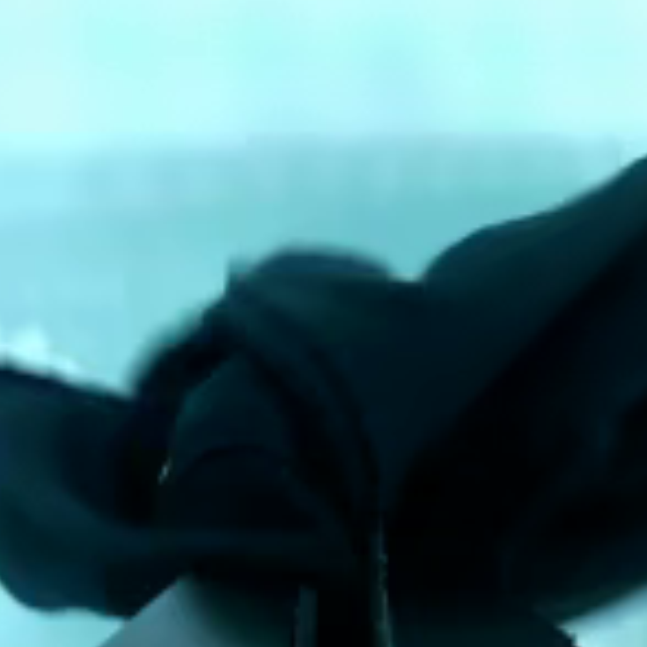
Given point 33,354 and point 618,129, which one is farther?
point 618,129

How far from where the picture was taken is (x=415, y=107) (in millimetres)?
544

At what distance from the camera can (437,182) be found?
0.538 m

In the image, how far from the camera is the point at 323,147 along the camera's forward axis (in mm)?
513

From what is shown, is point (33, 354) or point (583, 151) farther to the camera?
point (583, 151)

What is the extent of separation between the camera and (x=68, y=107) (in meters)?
0.461

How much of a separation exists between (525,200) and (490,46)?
0.088 meters

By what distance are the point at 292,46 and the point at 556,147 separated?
0.159 m

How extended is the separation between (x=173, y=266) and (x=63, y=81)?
9.2cm

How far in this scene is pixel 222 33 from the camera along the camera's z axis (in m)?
0.504

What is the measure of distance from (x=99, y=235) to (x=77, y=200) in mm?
17

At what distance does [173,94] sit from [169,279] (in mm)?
88

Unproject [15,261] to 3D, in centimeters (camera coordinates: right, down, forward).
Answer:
(-12.4, -2.5, 43.3)

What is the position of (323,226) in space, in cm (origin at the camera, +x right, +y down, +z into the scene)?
(0.0, -4.6, 50.2)

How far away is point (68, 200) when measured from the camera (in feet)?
1.474

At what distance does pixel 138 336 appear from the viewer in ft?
1.468

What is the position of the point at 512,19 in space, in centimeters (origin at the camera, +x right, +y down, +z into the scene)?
(10.4, -16.7, 58.6)

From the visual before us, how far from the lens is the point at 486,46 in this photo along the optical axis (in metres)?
0.574

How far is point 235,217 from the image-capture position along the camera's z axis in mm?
482

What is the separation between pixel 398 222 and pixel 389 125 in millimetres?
51
